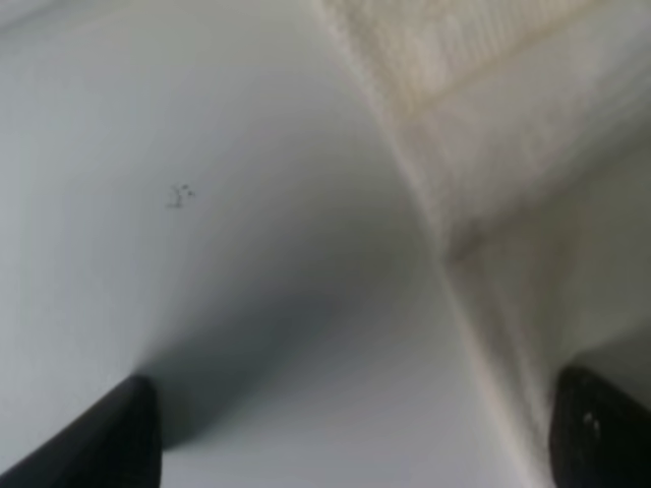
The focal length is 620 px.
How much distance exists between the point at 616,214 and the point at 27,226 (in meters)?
0.105

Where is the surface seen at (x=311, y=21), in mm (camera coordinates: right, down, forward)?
(-2, -35, 99)

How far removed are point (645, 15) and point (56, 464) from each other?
11.3 centimetres

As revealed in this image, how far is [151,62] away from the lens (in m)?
0.098

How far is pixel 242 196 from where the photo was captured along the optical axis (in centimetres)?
10.8

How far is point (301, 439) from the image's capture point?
0.127 meters

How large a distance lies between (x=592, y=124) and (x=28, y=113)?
9.5cm

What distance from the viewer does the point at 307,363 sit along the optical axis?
12.1 cm

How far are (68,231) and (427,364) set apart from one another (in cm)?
7.2

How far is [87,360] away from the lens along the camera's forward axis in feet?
0.378

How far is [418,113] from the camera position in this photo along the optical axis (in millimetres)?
106

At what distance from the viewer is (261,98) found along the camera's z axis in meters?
0.102

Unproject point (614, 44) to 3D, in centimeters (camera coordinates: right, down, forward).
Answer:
(5.0, -3.3, 10.6)

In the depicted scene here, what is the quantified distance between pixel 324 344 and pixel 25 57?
0.071m

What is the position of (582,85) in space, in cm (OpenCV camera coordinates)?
(4.5, -2.7, 10.8)

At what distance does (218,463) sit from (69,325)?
0.041 meters

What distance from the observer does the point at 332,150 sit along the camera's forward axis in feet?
0.350

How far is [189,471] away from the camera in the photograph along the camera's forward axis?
0.410ft
